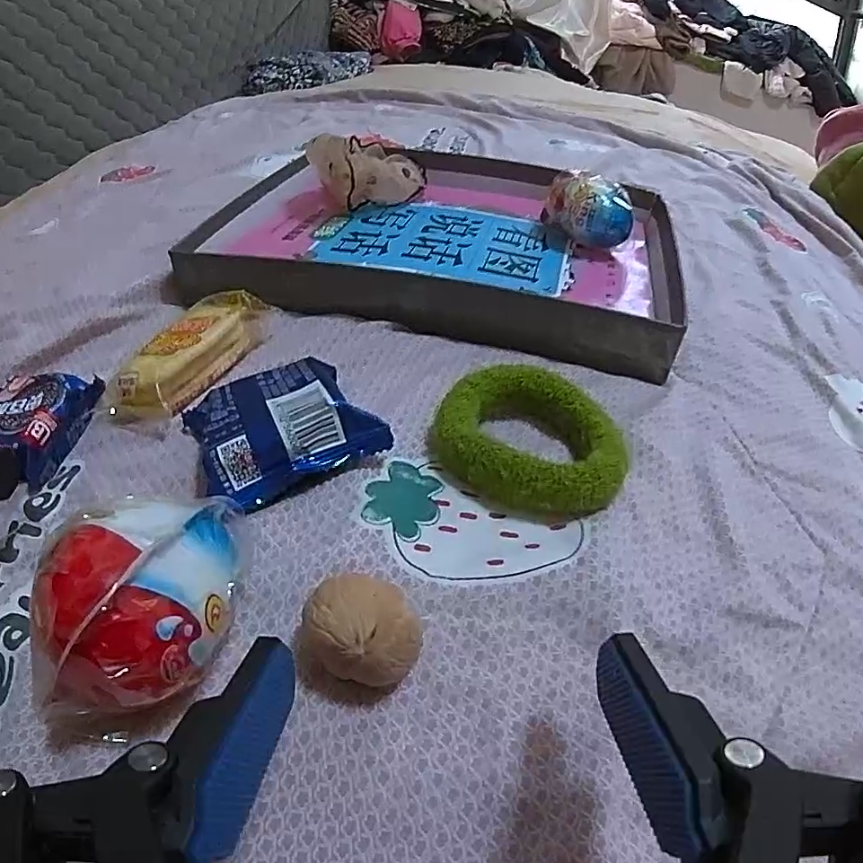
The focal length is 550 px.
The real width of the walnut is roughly 0.03 m.
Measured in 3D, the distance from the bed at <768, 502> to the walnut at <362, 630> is 0.18 m.
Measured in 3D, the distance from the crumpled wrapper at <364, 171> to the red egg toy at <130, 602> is 0.35 m.
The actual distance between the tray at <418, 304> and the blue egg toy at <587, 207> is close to 0.15 m.
